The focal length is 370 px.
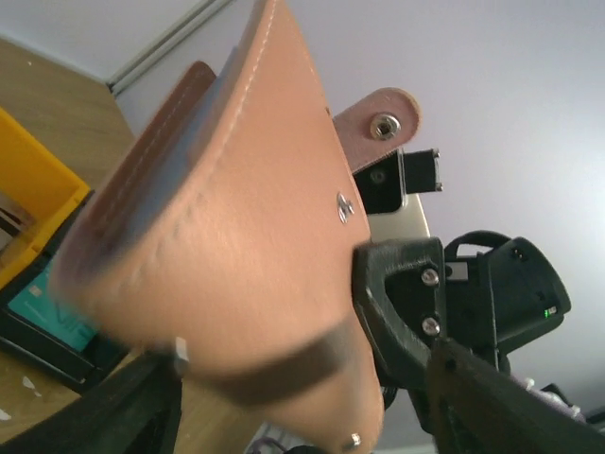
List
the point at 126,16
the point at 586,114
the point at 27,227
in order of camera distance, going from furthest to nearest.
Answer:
the point at 126,16 > the point at 586,114 > the point at 27,227

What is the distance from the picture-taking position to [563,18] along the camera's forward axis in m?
0.58

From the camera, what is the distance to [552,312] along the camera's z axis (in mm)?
228

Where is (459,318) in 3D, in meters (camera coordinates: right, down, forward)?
(0.077, 0.043, 0.180)

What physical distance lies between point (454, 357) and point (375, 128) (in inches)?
3.29

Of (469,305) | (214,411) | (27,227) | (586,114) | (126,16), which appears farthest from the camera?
(126,16)

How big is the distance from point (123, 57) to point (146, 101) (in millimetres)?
92

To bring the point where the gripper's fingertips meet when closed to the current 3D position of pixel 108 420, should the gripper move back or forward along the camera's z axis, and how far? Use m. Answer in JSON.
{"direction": "back", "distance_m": 0.032}

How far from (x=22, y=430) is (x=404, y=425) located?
59.2cm

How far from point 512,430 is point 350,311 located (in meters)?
0.06

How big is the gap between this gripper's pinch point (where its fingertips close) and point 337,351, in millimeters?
16

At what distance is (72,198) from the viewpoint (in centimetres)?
38.8

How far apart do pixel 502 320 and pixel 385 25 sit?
59.9 centimetres

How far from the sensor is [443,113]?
637 millimetres

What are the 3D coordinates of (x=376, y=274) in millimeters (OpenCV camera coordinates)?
(26, 15, 126)

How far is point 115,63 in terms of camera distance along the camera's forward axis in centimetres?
74.3

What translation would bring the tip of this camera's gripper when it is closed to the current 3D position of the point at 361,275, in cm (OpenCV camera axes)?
(1.9, -2.0, 2.4)

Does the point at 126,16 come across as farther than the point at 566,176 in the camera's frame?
Yes

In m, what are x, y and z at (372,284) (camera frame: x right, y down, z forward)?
(0.024, 0.017, 0.122)

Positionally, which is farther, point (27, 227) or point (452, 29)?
point (452, 29)

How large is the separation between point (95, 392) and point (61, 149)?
57.6 cm

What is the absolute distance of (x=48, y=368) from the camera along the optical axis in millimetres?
324

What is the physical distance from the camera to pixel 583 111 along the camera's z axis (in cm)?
58.4

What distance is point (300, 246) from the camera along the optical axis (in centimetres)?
9.1

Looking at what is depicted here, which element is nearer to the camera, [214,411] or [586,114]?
[214,411]

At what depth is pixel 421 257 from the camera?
0.16 metres

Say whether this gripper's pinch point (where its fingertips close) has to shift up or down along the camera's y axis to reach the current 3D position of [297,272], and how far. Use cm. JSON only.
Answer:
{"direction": "up", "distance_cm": 2.4}
